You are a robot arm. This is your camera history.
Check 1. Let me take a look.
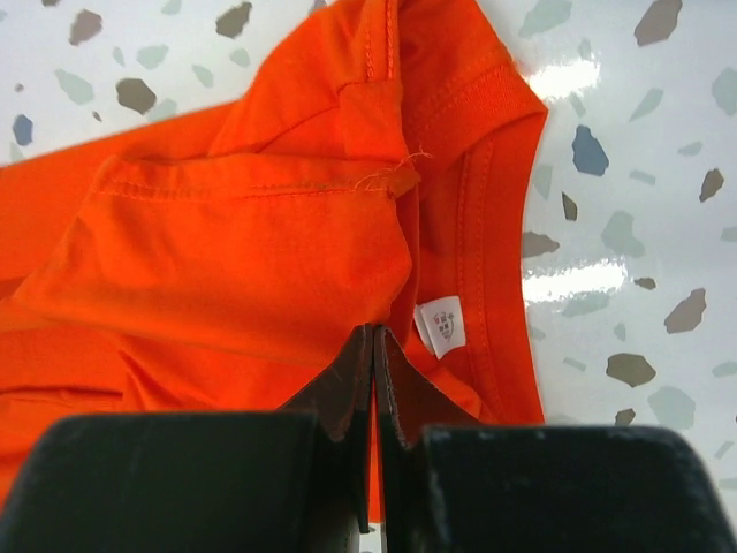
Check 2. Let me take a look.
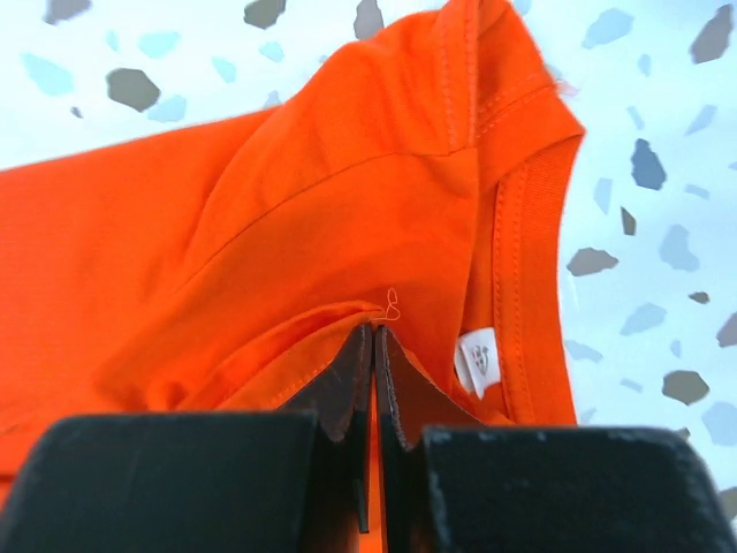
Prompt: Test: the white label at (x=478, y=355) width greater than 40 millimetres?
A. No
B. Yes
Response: A. No

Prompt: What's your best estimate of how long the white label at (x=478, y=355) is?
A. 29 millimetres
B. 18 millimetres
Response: A. 29 millimetres

